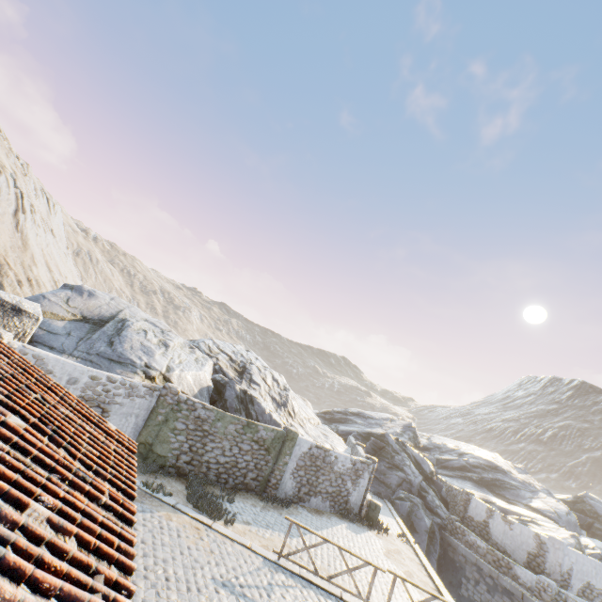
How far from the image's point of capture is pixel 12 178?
3300 cm

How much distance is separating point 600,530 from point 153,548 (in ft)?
142

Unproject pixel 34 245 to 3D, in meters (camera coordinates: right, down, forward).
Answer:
(-28.16, -5.91, 31.78)

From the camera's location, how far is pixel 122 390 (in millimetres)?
11625

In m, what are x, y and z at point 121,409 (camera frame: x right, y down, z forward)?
(-6.93, 4.20, 11.65)

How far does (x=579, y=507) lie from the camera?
1289 inches

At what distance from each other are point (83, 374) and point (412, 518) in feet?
77.0

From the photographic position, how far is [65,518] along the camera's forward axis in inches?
106

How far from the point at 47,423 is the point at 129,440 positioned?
2029 millimetres

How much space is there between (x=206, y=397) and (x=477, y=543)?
20.2 metres

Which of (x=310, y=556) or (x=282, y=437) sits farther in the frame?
(x=282, y=437)

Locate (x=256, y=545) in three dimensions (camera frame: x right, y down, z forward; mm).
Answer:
(-1477, 8071, 9953)

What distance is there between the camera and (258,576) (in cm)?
858

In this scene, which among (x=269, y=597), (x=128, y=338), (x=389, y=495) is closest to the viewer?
(x=269, y=597)

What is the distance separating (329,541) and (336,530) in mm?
5192

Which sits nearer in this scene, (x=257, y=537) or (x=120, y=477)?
(x=120, y=477)

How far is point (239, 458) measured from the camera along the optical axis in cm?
1388

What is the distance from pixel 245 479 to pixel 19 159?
5533 cm

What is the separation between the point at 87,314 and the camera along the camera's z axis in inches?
607

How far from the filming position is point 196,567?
310 inches

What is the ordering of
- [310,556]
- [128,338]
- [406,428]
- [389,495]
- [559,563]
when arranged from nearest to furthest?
[310,556] < [128,338] < [559,563] < [389,495] < [406,428]

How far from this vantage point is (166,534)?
8.66 metres
